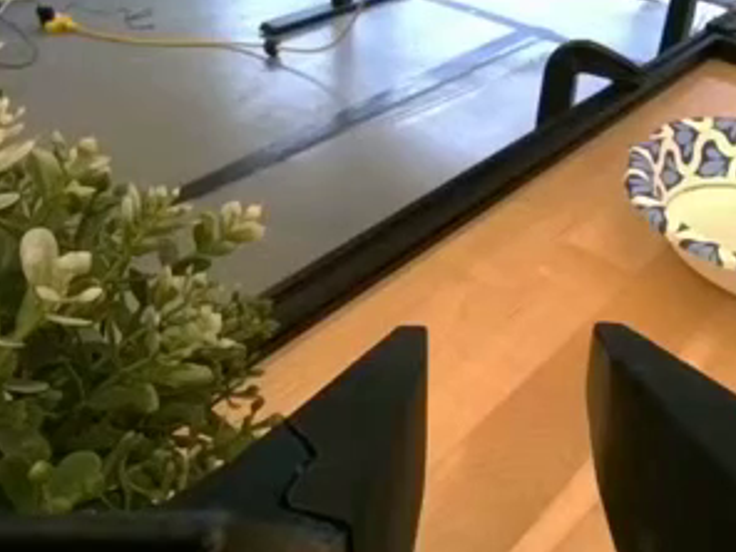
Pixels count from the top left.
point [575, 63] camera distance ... 24.2 inches
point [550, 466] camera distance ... 13.2 inches
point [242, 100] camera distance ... 93.2 inches
